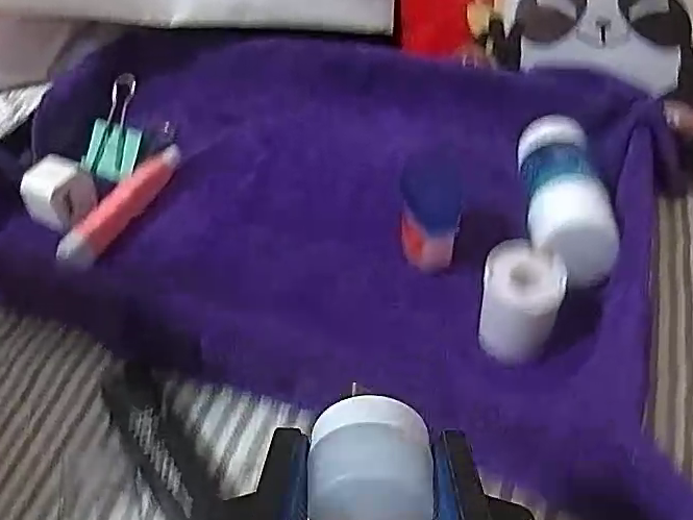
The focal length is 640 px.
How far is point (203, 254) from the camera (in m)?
0.278
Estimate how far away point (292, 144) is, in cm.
33.5
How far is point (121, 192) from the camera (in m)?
0.289
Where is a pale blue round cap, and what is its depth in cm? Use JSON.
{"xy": [368, 485], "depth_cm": 10.1}
